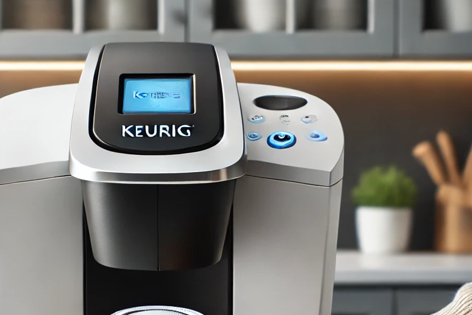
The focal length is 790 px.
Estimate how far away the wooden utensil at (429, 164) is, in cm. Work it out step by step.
Opposite edges: (417, 143), (446, 182)
Actual size ~ 14.5 cm
Size in pixels = sqrt((446 - 417)**2 + (182 - 143)**2) = 49 px
Distance = focal length * actual size / size in pixels = 790 * 14.5 / 49 = 233.8 cm
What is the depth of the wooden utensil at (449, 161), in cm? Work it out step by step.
Opposite edges: (440, 130), (458, 186)
Actual size ~ 17.7 cm
Size in pixels = sqrt((458 - 440)**2 + (186 - 130)**2) = 59 px
Distance = focal length * actual size / size in pixels = 790 * 17.7 / 59 = 237.0 cm
